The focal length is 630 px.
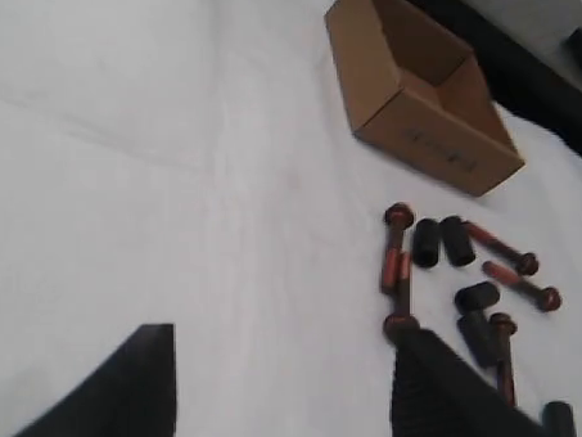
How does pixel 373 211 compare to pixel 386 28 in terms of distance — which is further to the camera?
pixel 386 28

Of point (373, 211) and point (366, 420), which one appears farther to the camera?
point (373, 211)

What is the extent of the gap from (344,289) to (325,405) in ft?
0.254

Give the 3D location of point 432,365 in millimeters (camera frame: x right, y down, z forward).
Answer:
(22, 23, 100)

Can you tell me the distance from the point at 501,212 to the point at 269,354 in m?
0.330

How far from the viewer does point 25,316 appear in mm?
238

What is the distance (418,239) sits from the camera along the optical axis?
0.431 m

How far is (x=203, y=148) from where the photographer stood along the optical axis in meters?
0.357

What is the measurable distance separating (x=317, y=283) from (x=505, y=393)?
5.65 inches

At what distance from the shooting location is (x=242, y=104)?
1.329 feet

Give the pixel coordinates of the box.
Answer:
(422, 90)

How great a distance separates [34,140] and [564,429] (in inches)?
13.89

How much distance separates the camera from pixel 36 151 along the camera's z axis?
0.284m

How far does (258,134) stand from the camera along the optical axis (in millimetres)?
397

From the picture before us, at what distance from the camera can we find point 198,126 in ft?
1.198

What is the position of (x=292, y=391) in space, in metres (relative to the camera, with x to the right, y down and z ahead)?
(0.001, 0.080, 0.297)

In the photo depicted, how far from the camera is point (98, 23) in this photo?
14.23 inches

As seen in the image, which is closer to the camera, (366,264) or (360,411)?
(360,411)
